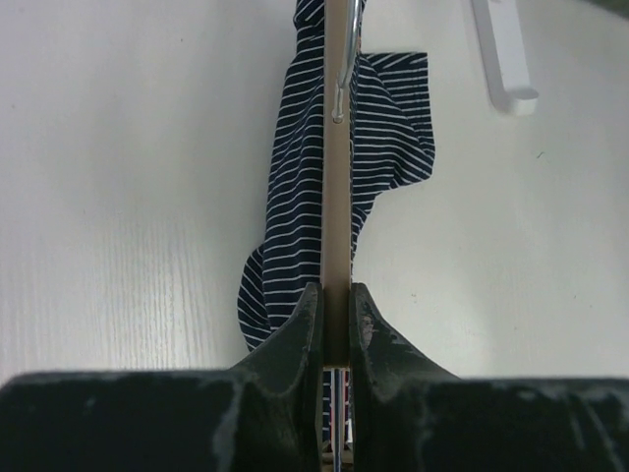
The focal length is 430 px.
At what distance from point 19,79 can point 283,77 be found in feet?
0.582

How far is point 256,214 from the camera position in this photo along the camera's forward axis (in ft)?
1.065

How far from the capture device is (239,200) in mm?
323

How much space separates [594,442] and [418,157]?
32.8 centimetres

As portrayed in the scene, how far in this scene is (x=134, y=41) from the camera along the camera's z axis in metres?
0.310

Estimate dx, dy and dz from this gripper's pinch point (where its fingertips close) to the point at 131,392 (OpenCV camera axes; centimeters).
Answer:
(-2.3, -0.7, -11.4)

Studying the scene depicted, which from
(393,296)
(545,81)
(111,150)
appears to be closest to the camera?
(111,150)

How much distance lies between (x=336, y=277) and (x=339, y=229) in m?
0.015

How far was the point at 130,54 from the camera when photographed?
30.9 cm

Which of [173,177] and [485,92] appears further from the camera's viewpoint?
[485,92]

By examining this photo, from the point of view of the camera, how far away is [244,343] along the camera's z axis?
1.058 feet

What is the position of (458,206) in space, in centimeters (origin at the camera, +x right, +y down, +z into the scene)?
(12.4, -2.5, 35.8)

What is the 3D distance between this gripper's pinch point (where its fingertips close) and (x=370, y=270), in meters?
0.196

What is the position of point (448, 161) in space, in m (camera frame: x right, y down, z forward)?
(0.115, -0.064, 0.357)

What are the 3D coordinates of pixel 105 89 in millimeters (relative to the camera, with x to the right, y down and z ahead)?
(-145, -102, 306)

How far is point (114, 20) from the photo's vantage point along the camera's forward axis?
307 millimetres

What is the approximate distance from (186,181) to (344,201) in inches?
8.22

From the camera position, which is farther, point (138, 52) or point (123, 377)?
point (138, 52)

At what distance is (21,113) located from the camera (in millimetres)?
296

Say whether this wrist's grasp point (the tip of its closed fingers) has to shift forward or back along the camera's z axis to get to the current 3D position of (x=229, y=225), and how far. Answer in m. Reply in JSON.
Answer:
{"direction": "forward", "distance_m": 0.172}

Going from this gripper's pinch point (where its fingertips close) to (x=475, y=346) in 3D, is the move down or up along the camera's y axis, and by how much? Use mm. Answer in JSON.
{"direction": "down", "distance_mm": 77}

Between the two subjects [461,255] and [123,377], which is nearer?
[123,377]

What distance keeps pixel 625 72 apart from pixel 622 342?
26.7 centimetres

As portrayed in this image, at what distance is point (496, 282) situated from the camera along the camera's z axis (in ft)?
1.195

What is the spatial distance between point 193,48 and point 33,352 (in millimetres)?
238

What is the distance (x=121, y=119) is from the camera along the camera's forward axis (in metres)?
0.308

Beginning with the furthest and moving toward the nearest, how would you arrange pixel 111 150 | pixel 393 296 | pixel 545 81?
pixel 545 81
pixel 393 296
pixel 111 150
